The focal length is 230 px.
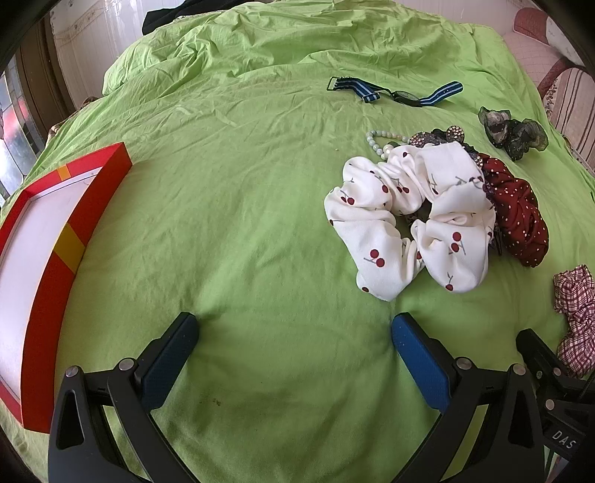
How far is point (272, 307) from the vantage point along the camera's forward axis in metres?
0.08

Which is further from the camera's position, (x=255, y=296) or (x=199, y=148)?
(x=199, y=148)

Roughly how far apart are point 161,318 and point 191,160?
117 millimetres

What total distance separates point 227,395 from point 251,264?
53 millimetres

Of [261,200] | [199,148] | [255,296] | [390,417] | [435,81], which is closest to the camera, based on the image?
[390,417]

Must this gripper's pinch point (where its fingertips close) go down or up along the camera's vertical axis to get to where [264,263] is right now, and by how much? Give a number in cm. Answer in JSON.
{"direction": "up", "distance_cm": 2.8}

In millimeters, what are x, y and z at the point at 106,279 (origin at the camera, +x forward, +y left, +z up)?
(90, 101, -17)

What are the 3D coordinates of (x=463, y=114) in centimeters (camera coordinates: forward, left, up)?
(22.2, -24.3, 19.3)

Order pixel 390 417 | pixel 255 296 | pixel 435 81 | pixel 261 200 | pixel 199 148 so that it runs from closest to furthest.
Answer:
1. pixel 390 417
2. pixel 255 296
3. pixel 261 200
4. pixel 199 148
5. pixel 435 81

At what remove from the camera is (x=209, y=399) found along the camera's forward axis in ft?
0.20

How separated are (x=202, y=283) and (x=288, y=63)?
405 millimetres

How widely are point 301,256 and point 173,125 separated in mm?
219

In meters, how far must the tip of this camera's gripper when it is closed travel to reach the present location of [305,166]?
0.08

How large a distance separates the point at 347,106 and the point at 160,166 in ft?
0.61

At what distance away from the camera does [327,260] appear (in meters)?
0.10

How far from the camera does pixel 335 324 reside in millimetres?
80

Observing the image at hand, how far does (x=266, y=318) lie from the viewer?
0.08 meters

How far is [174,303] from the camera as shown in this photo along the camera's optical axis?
0.08 m

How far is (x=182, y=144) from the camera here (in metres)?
0.17

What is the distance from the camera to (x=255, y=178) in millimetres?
127

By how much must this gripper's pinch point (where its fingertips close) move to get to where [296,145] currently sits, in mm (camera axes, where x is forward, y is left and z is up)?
(17, 0, 105)

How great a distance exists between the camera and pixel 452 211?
0.232 feet

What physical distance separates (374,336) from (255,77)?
1.214 feet

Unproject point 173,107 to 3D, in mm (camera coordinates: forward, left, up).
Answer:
(244, 174, 198)

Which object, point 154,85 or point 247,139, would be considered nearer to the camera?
point 247,139

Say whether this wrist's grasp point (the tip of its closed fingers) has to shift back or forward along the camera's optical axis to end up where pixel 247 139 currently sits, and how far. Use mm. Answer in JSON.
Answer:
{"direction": "forward", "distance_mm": 26}

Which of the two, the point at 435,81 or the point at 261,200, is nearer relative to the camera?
the point at 261,200
